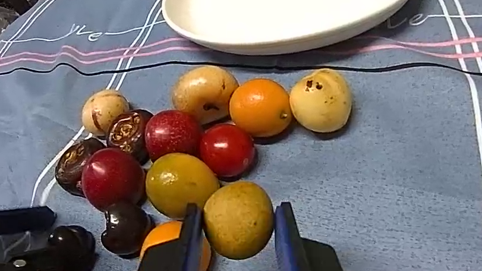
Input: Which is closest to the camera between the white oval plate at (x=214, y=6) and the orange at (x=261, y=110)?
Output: The orange.
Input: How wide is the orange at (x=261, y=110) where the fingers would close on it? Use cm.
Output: I'd say 3.7 centimetres.
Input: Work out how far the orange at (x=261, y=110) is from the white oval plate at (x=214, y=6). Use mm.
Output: About 187 millimetres.
